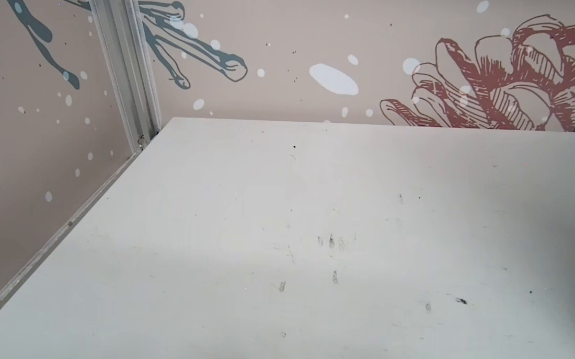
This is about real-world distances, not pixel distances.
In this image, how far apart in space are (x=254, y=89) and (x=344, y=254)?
279mm

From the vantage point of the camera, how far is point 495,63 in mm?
441

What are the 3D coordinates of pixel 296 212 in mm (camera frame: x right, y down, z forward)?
(6, 30, 327)

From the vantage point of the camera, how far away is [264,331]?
0.741 ft

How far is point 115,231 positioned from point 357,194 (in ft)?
0.75

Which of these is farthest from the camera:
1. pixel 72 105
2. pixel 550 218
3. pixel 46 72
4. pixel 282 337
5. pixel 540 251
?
pixel 72 105

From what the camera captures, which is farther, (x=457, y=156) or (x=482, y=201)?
(x=457, y=156)

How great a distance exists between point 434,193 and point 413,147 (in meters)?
0.08

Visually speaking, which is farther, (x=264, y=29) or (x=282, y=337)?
(x=264, y=29)

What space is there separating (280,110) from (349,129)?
9.8cm

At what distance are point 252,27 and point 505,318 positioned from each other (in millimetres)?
383

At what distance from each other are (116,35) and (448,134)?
426 mm

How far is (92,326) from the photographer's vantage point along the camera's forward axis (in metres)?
0.22

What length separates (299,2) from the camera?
17.03 inches

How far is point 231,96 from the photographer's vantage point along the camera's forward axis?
0.49 m

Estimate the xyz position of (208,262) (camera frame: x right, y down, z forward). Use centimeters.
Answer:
(-6.5, 6.2, 27.5)

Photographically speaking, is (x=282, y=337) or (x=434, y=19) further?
(x=434, y=19)

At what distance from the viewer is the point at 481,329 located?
23.2cm

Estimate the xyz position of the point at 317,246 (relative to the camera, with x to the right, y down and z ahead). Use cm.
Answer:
(2.3, 5.2, 29.1)

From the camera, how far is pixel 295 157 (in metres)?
0.41

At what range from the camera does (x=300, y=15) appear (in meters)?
0.44

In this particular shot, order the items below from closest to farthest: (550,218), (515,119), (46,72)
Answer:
(550,218) → (46,72) → (515,119)

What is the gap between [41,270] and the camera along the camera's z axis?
0.866ft
